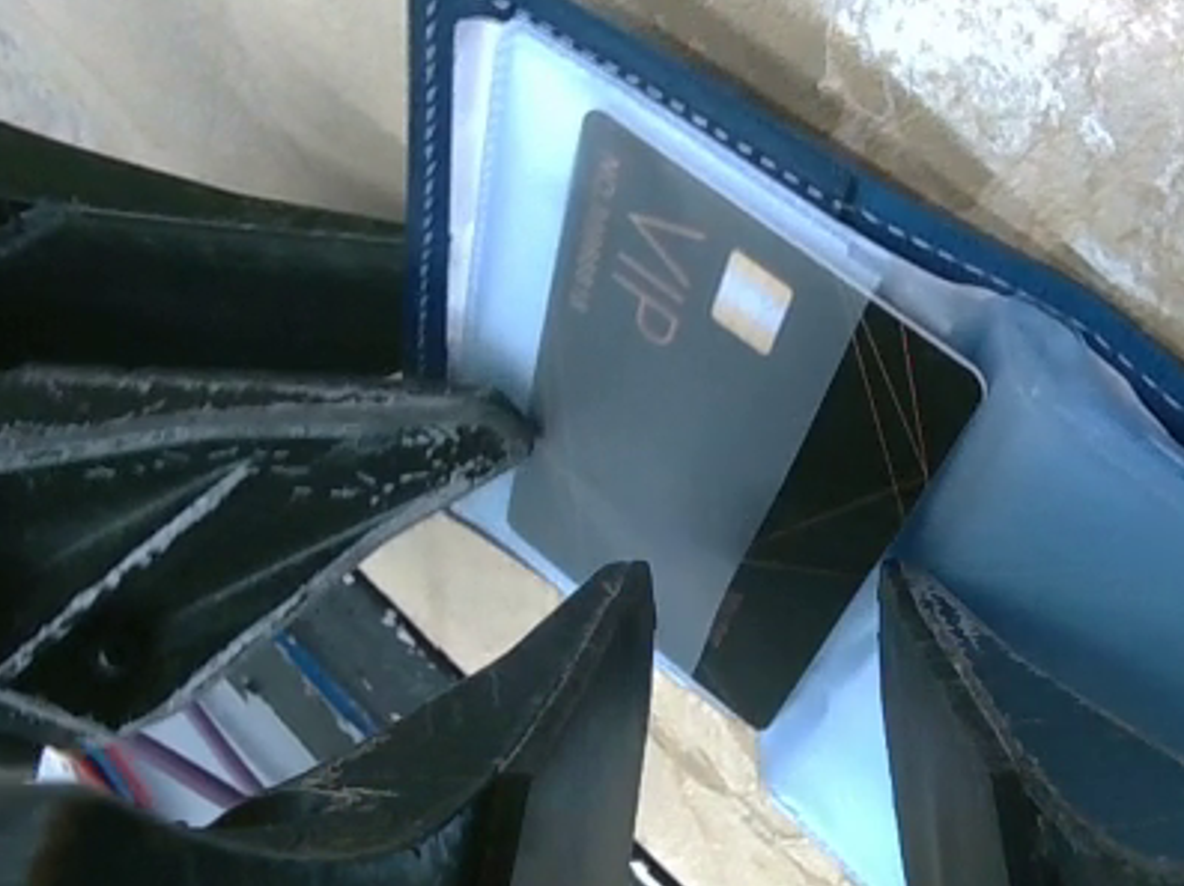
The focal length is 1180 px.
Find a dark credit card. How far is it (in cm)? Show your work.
Position in the image: (744, 419)
Endpoints: (545, 325), (878, 557)
Apparent span = √((878 − 545)² + (557 − 325)²) = 406 px
Actual span ≈ 5.4 cm
Distance from the camera = focal length × actual span / apparent span = 1180 × 5.4 / 406 = 15.7 cm
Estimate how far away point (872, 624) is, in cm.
15.3
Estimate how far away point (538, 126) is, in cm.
13.9
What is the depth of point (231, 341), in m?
0.18
